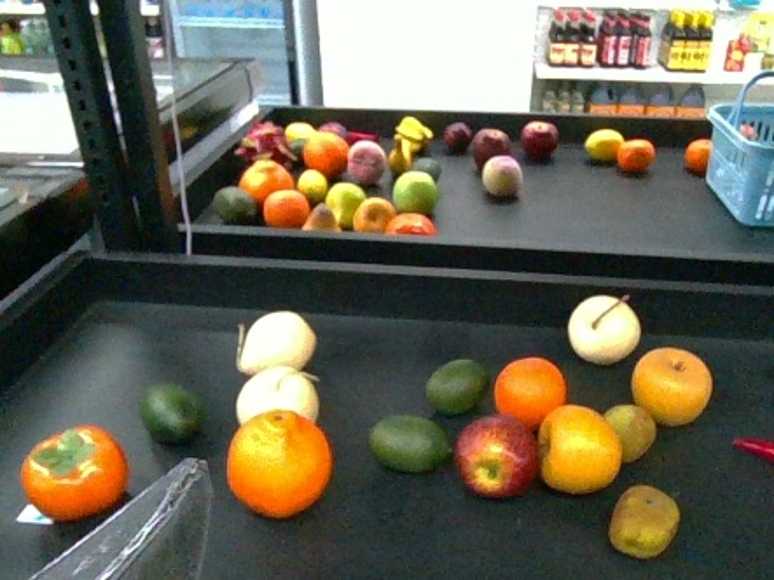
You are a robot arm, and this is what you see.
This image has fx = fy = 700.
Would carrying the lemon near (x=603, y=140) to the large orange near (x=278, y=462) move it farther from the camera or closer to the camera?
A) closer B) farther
A

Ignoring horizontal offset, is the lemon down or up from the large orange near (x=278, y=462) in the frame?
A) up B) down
A

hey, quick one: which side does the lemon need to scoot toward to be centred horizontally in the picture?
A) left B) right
A

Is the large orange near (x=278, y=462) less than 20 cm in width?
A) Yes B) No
A

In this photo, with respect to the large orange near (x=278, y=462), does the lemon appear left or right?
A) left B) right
B

